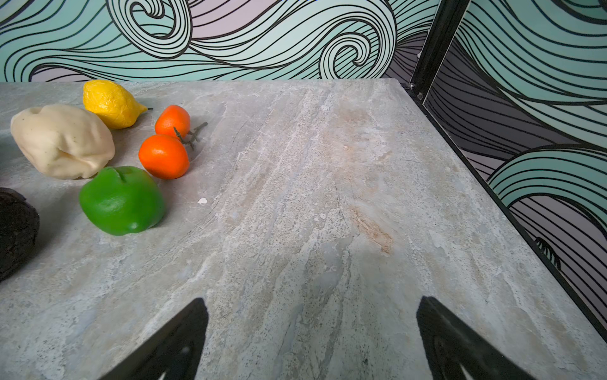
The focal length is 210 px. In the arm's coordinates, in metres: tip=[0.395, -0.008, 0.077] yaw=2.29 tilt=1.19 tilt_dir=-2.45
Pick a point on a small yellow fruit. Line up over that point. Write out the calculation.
Small yellow fruit: at (108, 100)
Where the gripper would land: (302, 339)
Offset right in the image ≈ -0.232 m
Offset up in the image ≈ 0.211 m
Image right, in the arm's axes = (cos(yaw), sin(yaw)) = (cos(2.29), sin(2.29)) = (-0.659, 0.752)
Image up, in the arm's axes = (-sin(yaw), cos(yaw)) = (-0.752, -0.659)
Move = offset right · image right + offset up · image up = -0.232 · (-0.659, 0.752) + 0.211 · (-0.752, -0.659) = (-0.006, -0.314) m
Target = tip + move = (0.395, -0.008) + (-0.006, -0.314) = (0.389, -0.322) m
Distance to move = √((-0.006)² + (-0.314)²) = 0.314 m
Lined up already (within 0.02 m)? 0.314 ≥ 0.02, so no
